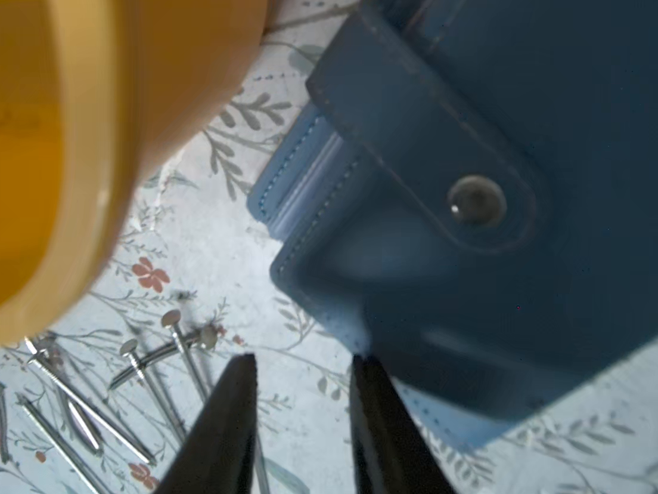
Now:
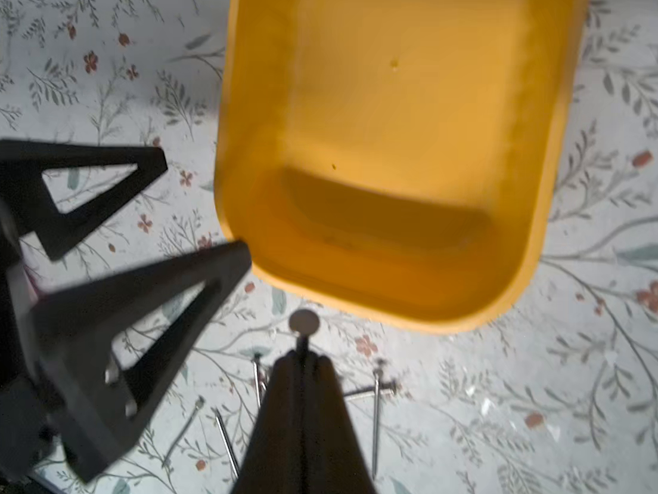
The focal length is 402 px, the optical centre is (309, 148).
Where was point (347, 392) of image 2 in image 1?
[153, 353]
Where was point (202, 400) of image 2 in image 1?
[3, 386]
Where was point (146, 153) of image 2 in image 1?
moved
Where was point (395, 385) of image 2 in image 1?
[214, 329]
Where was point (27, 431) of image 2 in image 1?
moved
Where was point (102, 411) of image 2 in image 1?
moved
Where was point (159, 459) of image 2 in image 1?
[0, 453]
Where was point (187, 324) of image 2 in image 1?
moved
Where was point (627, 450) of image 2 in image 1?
[652, 377]
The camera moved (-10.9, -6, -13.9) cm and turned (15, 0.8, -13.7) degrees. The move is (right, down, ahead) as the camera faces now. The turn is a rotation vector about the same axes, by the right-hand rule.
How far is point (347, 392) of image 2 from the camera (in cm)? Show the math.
In image 1: (153, 353)
Lens distortion: small, but non-square pixels can throw off triangulation
Depth by eye ≈ 27.4 cm
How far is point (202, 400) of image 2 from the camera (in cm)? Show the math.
In image 1: (3, 386)
Lens distortion: small, but non-square pixels can throw off triangulation
Depth by eye ≈ 31.5 cm
